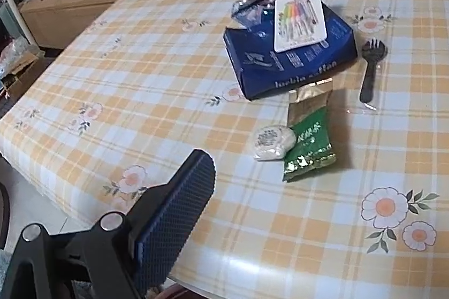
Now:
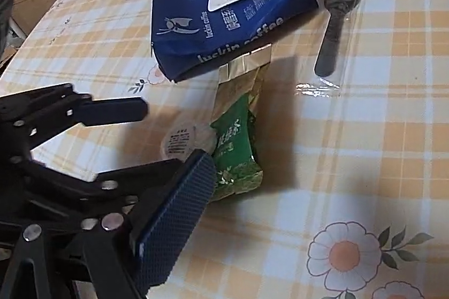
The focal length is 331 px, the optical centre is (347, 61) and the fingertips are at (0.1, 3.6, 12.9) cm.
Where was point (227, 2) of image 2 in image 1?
[290, 46]
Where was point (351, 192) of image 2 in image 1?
[387, 170]
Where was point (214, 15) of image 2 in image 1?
[281, 55]
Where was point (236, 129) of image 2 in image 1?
[316, 129]
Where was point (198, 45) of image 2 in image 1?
[274, 75]
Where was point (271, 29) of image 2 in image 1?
[328, 69]
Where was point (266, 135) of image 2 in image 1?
[332, 136]
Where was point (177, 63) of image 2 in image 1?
[259, 86]
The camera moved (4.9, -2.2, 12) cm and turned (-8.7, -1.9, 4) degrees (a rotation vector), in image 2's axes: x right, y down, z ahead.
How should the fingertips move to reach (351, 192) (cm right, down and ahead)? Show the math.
Same point in image 1: (387, 170)
Lens distortion: small
With the camera's turn undone = (387, 170) rotated by (8.7, 1.9, -4) degrees = (402, 114)
Parallax in y = 114 - 192 = -78 px
Pixels from centre = 114 - 61 = 53 px
Depth = (focal length * move down - pixels from centre * move ahead) / parallax = (331 * (-2.2) - 53 * 12) / (-78) = (-728.2 - 636) / (-78) = -1364.2 / (-78) = 17.5 cm
Right of the camera ≈ 0.2 cm
Down from the camera ≈ 7.3 cm
From the fingertips = (right, down, depth) - fingertips = (0.2, 7.3, 17.5) - (0.1, 3.6, 12.9) = (0.1, 3.7, 4.6) cm
Would closing now pinch that exact spot? no
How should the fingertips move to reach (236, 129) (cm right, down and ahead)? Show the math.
Same point in image 1: (316, 129)
Lens distortion: small
With the camera's turn undone = (316, 129) rotated by (8.7, 1.9, -4) degrees = (331, 79)
Parallax in x = 331 - 236 = 95 px
Pixels from centre = 331 - 347 = -16 px
Depth = (focal length * move right - pixels from centre * move ahead) / parallax = (331 * 4.9 - (-16) * 12) / 95 = (1621.9 - (-192)) / 95 = 1813.9 / 95 = 19.1 cm
Right of the camera ≈ -6.8 cm
Down from the camera ≈ 4.2 cm
From the fingertips = (right, down, depth) - fingertips = (-6.8, 4.2, 19.1) - (0.1, 3.6, 12.9) = (-6.9, 0.6, 6.2) cm
Would closing now pinch that exact spot? no
